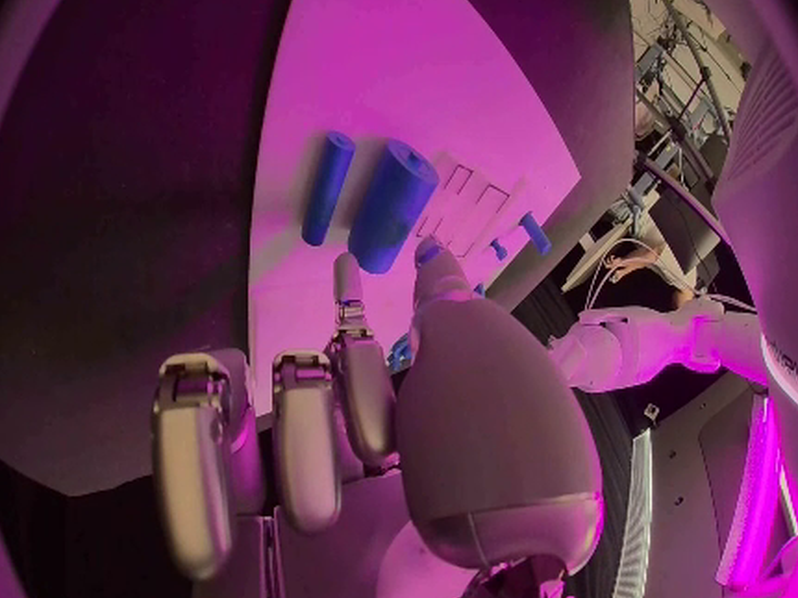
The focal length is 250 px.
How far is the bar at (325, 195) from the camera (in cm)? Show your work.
True size ≈ 5.0 cm
Edge pixels: (311, 245), (342, 136)
Apparent size = sqrt((342 - 311)^2 + (245 - 136)^2) = 113 px
Distance from the camera = focal length * true size / apparent size = 250 * 5.0 / 113 = 11.1 cm
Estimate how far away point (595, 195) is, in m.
0.390
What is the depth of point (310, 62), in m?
0.074
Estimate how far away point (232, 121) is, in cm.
7.7
